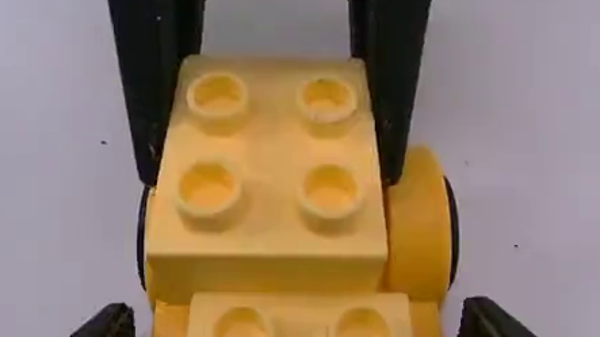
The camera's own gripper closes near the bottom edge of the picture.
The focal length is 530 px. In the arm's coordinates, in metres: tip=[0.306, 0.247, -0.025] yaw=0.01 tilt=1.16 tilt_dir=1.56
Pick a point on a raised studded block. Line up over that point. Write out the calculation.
Raised studded block: at (263, 213)
Spot straight below the gripper: (303, 332)
Error right in the image: about -0.007 m
Error up in the image: about 0.005 m
Image right, in the arm's axes = (cos(yaw), sin(yaw)) = (cos(0.01), sin(0.01)) = (1.000, 0.010)
Image up, in the arm's axes = (-sin(yaw), cos(yaw)) = (-0.010, 1.000)
Move = error right * image right + error up * image up = -0.007 * (1.000, 0.010) + 0.005 * (-0.010, 1.000) = (-0.007, 0.005) m
Target = tip + move = (0.306, 0.247) + (-0.007, 0.005) = (0.299, 0.252) m
Length of the move = sqrt((-0.007)^2 + 0.005^2) = 0.009 m
Lined up before the move (within 0.02 m)? 0.009 < 0.02, so yes
